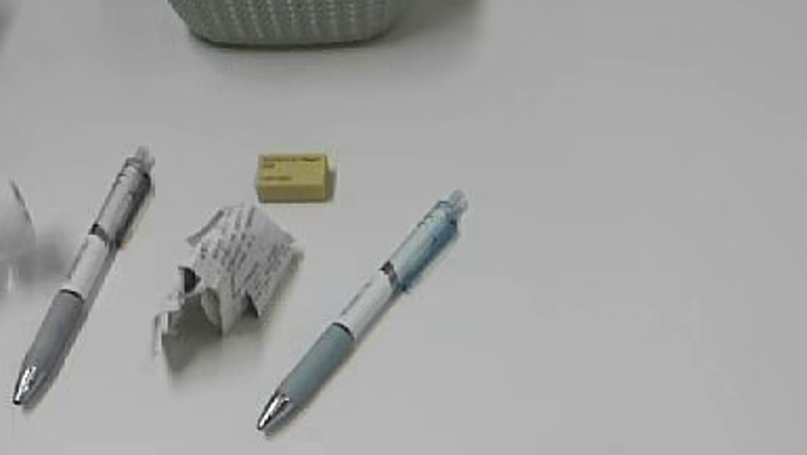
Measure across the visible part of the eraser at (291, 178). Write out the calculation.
True size ≈ 3.4 cm
Edge pixels: (256, 178), (330, 178)
Size in the image = 330 − 256 = 74 px
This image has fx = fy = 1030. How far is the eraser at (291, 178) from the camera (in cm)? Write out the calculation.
Depth = focal length × true size / size in the image = 1030 × 3.4 / 74 = 47.3 cm
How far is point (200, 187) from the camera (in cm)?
47.9
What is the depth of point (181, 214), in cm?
46.8
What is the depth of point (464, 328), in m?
0.421
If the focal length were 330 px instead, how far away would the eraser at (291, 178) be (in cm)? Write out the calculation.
Depth = focal length × true size / size in the image = 330 × 3.4 / 74 = 15.2 cm
